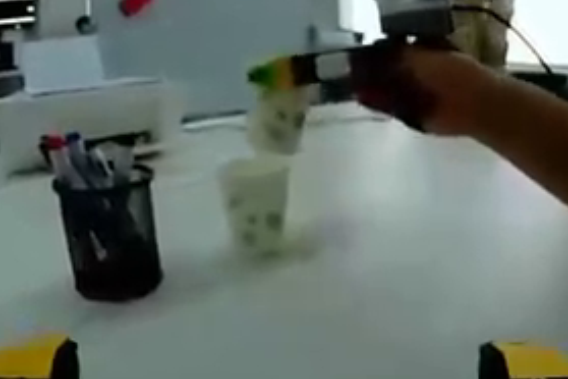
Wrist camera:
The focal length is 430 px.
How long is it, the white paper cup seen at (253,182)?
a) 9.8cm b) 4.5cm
a)
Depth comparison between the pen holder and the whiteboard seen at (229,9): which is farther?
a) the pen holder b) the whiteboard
b)
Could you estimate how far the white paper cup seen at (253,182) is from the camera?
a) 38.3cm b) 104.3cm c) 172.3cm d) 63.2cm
a)
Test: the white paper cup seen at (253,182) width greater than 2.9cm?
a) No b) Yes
b)
